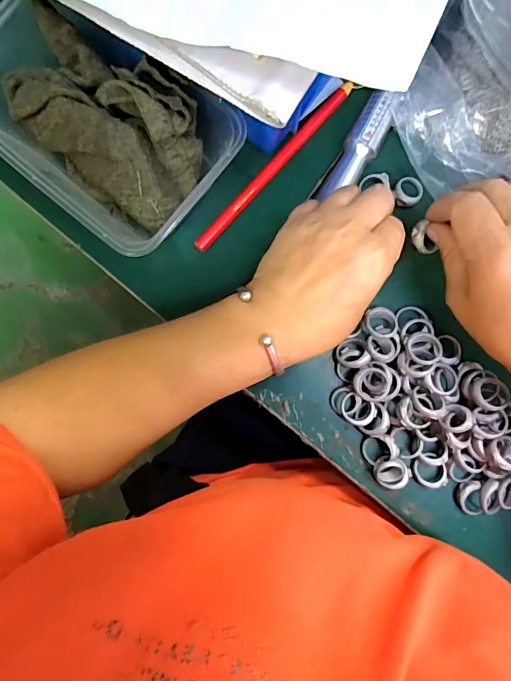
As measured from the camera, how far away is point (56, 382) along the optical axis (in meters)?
0.225

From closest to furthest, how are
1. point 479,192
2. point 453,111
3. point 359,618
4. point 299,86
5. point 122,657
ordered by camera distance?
point 122,657 → point 359,618 → point 299,86 → point 479,192 → point 453,111

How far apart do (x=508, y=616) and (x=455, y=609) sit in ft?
0.103

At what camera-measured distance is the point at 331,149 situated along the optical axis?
0.315 metres

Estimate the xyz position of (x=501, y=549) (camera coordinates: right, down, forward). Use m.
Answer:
(0.177, 0.151, 0.298)

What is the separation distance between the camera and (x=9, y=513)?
0.169 meters

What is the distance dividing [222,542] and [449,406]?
0.193 metres

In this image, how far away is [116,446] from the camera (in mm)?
233

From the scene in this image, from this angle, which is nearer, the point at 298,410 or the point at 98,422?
the point at 98,422

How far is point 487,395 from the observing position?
29.6 cm

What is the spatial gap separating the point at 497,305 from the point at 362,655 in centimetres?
18.7

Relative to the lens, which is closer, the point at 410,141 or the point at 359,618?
the point at 359,618

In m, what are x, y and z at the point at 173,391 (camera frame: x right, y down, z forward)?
(-0.047, 0.029, 0.239)

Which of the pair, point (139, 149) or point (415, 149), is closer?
point (139, 149)

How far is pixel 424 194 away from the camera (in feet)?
1.004

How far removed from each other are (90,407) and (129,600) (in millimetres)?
112

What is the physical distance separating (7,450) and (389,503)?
247 millimetres

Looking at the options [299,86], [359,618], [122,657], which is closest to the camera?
[122,657]

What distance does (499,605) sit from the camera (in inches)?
8.35

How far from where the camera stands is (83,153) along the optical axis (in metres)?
0.261

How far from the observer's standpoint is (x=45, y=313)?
1.034m

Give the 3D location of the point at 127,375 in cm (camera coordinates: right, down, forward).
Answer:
(-7.0, 2.0, 23.0)

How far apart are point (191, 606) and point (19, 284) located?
3.584ft
